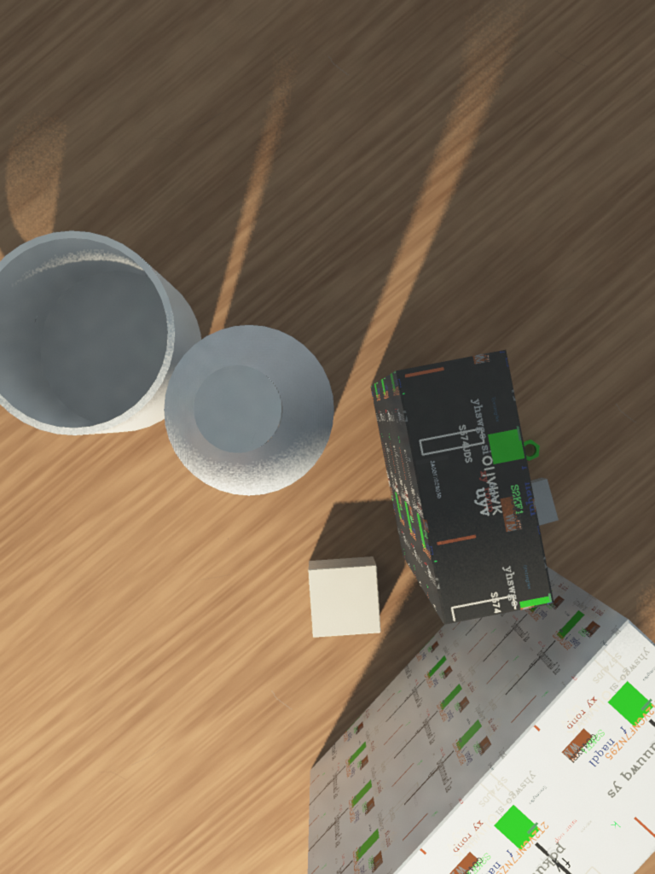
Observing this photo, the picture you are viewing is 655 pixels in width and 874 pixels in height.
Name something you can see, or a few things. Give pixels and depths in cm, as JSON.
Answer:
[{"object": "bottle", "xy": [248, 410], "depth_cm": 37.5}]

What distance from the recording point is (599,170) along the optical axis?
0.575 metres

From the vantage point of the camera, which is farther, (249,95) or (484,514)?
(249,95)

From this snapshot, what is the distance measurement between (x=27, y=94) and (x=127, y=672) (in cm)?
30.7

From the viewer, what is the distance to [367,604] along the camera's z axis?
0.544 metres

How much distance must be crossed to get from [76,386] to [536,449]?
9.52 inches

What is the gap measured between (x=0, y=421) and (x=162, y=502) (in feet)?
0.311

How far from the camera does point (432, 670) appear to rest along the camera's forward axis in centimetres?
52.7

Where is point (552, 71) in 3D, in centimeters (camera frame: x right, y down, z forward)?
(11.7, -19.1, 57.4)

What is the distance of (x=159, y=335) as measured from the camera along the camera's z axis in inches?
22.47

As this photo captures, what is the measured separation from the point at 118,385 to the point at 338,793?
0.760 feet

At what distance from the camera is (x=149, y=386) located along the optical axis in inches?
22.48

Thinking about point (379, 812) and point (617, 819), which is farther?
point (379, 812)

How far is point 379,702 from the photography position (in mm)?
568

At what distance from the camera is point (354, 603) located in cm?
54.4

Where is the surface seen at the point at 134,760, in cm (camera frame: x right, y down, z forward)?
(-10.2, 17.0, 57.8)

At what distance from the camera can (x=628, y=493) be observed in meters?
0.578

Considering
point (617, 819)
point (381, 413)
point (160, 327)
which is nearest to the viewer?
point (617, 819)
